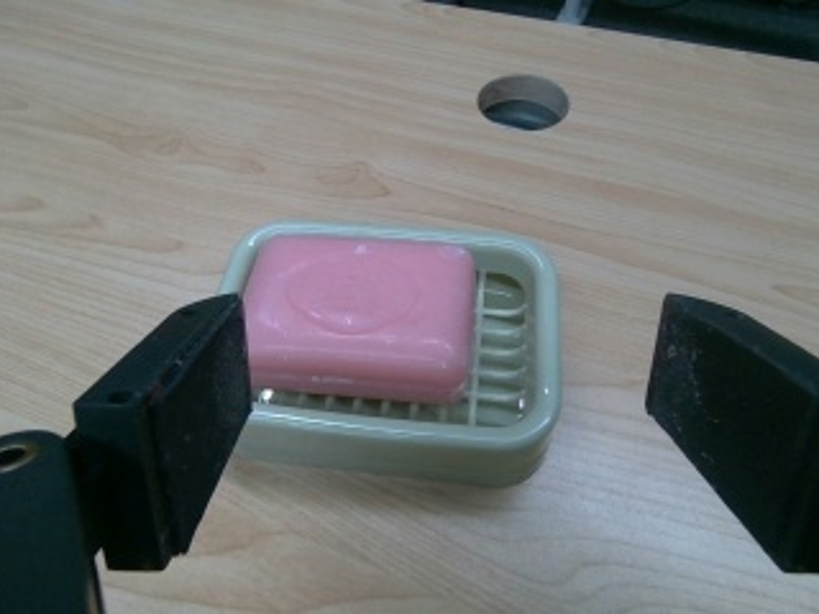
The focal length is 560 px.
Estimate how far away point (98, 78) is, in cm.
33.3
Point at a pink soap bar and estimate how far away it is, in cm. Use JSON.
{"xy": [362, 303], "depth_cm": 18.1}
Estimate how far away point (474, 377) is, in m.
0.19
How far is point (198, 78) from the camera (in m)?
0.33
